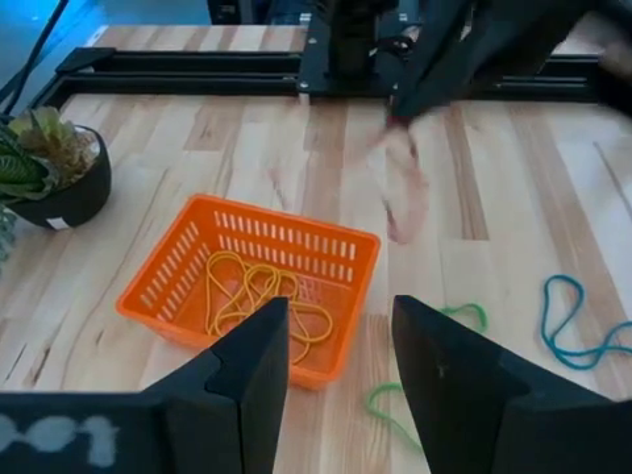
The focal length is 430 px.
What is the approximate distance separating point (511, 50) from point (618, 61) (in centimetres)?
4.5

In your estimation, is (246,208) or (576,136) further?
(576,136)

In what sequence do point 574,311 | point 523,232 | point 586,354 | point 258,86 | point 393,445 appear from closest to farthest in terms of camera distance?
point 393,445, point 586,354, point 574,311, point 523,232, point 258,86

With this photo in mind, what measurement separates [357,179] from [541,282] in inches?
7.40

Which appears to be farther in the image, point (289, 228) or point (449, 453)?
point (289, 228)

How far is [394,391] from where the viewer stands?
0.29 metres

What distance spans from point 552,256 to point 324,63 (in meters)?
0.34

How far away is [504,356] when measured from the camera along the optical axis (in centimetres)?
7.3

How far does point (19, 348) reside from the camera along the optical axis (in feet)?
1.04

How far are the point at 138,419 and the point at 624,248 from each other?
0.43 meters

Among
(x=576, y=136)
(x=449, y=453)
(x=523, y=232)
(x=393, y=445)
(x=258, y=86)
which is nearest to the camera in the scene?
(x=449, y=453)

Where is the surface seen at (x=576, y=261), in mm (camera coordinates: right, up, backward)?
(216, -20, -357)

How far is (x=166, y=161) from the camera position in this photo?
456 millimetres

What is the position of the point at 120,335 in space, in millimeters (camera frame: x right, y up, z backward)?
(-151, -76, -323)

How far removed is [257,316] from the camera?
0.300 ft

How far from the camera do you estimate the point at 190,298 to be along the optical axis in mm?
340

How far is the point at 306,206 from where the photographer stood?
1.331ft

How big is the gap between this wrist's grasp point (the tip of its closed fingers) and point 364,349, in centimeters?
21.3

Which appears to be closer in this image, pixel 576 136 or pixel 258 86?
pixel 576 136

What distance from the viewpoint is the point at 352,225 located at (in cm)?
38.9

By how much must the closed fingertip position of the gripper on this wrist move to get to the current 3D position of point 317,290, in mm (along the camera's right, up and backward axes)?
(-6, -23, -233)

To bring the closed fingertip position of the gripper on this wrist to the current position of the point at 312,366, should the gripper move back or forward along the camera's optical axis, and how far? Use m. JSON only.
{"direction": "forward", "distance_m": 0.191}

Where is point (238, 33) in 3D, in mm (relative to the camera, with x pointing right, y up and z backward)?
(-116, 304, -634)

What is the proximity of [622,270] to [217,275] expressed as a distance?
33.2cm

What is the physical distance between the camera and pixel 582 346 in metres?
0.31

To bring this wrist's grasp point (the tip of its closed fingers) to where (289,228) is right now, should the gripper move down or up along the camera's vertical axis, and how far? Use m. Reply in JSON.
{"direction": "up", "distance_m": 0.027}

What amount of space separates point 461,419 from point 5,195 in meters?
0.39
